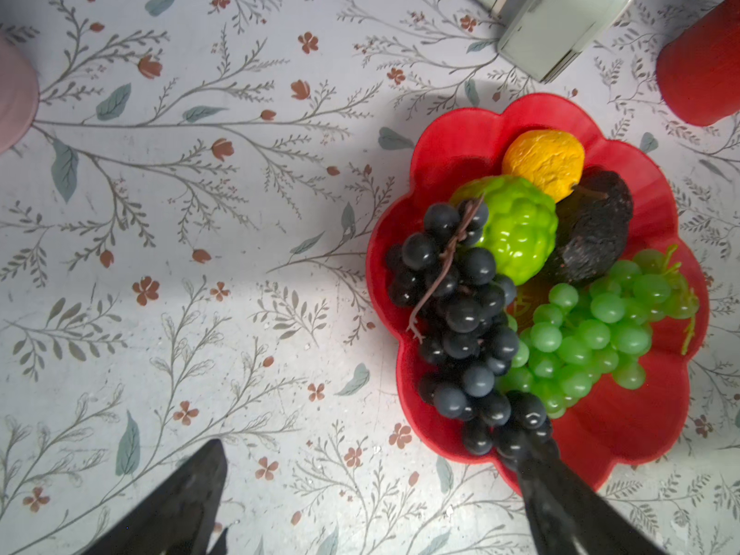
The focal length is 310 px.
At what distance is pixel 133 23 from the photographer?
0.225m

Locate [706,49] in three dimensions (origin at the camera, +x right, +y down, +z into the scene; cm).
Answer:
(30.1, -19.1, 27.9)

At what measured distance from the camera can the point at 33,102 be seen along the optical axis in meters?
0.204

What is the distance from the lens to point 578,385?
0.638ft

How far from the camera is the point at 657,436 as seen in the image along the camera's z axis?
0.213 meters

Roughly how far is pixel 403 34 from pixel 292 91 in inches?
4.34

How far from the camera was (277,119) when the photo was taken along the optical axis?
237 millimetres

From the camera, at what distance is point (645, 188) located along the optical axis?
9.59 inches

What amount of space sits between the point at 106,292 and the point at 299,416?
146 millimetres

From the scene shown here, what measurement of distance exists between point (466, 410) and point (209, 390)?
164 millimetres

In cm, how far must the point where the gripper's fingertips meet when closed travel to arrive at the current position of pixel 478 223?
11.9

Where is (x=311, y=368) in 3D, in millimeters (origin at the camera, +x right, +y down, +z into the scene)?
(-41, 60, 220)

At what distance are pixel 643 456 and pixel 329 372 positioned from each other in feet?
0.700

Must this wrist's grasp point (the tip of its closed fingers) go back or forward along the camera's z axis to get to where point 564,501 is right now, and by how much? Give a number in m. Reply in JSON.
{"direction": "back", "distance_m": 0.022}

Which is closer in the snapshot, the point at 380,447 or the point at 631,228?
the point at 380,447

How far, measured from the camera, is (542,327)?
0.208m

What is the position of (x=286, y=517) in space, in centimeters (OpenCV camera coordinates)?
(-5.5, 14.8, 20.5)

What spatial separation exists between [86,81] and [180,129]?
0.218 ft

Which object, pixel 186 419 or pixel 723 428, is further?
pixel 723 428

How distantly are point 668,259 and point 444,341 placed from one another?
0.176m

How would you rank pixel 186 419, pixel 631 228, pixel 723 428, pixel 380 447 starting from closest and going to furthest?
pixel 186 419 → pixel 380 447 → pixel 631 228 → pixel 723 428

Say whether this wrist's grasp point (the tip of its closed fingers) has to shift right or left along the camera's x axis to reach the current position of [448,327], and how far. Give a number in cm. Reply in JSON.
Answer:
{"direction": "right", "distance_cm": 4.3}

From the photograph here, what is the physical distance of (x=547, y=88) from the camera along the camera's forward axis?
0.952ft

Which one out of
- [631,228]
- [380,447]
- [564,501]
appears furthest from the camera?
[631,228]

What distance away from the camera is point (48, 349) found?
0.191 meters

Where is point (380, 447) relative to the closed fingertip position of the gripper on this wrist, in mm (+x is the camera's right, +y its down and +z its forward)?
(8, 62, 128)
